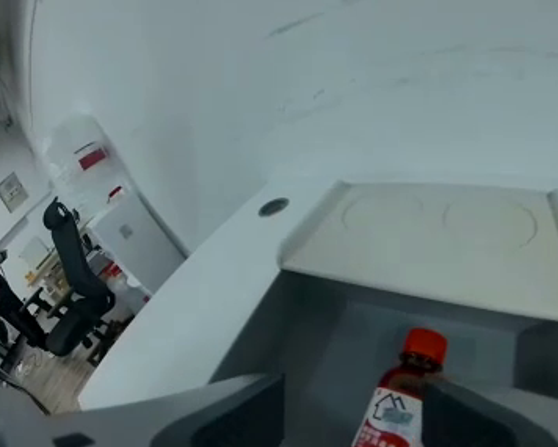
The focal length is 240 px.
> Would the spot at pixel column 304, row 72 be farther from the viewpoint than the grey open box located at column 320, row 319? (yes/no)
yes
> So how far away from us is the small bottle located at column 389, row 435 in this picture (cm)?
8.1 cm
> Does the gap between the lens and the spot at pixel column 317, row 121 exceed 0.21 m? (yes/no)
yes
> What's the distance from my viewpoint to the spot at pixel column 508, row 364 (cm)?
9.1 cm
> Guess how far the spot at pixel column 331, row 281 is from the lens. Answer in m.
0.211 m
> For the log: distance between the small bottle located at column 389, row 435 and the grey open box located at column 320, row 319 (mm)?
127 mm
